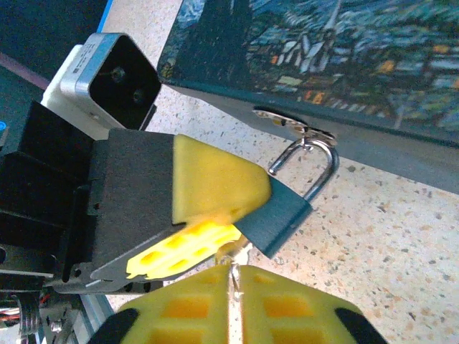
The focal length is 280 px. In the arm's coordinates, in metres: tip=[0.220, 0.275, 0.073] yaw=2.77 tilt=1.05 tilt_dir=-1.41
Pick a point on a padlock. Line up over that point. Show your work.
Padlock: pixel (283, 218)
Going straight down, the gripper lands at: (321, 281)
Gap right in the picture ≈ 0.013 m, after correcting for the viewing angle (in raw pixels, the point is left of the landing spot)
Gap up in the picture ≈ 0.020 m
Picture right, in the arm's axes = (cos(yaw), sin(yaw)) = (cos(2.77), sin(2.77)) = (-0.932, 0.363)
Picture up, in the arm's axes = (-sin(yaw), cos(yaw)) = (-0.363, -0.932)
Move = gap right * picture right + gap up * picture up = 0.013 * (-0.932, 0.363) + 0.020 * (-0.363, -0.932) = (-0.019, -0.014) m
Goal = tip + move = (0.220, 0.275) + (-0.019, -0.014) = (0.201, 0.261) m
Distance to move = sqrt((-0.019)^2 + (-0.014)^2) = 0.024 m
Lined up before the move (within 0.02 m)? 0.024 >= 0.02, so no
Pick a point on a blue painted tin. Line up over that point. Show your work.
Blue painted tin: pixel (323, 43)
Going straight down, the gripper lands at: (321, 281)
Gap right in the picture ≈ 0.046 m
Gap up in the picture ≈ 0.062 m
Picture right, in the arm's axes = (cos(yaw), sin(yaw)) = (cos(2.77), sin(2.77)) = (-0.932, 0.363)
Picture up, in the arm's axes = (-sin(yaw), cos(yaw)) = (-0.363, -0.932)
Move = gap right * picture right + gap up * picture up = 0.046 * (-0.932, 0.363) + 0.062 * (-0.363, -0.932) = (-0.065, -0.041) m
Goal = tip + move = (0.220, 0.275) + (-0.065, -0.041) = (0.155, 0.234) m
Distance to move = sqrt((-0.065)^2 + (-0.041)^2) = 0.077 m
Lined up before the move (within 0.02 m)? 0.077 >= 0.02, so no
